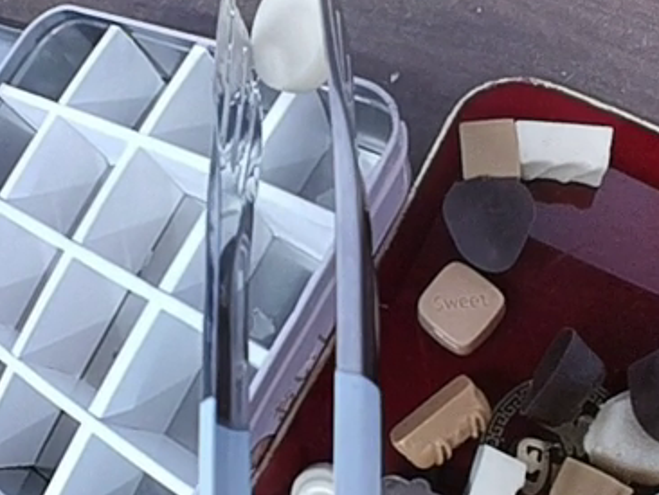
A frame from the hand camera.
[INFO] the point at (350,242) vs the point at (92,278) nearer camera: the point at (350,242)
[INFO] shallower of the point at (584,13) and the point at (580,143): the point at (580,143)
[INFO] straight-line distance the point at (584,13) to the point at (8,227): 26 centimetres
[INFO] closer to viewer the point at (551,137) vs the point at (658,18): the point at (551,137)
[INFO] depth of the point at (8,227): 22 centimetres
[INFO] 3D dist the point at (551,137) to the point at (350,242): 13 centimetres
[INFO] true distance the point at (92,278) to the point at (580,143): 18 centimetres
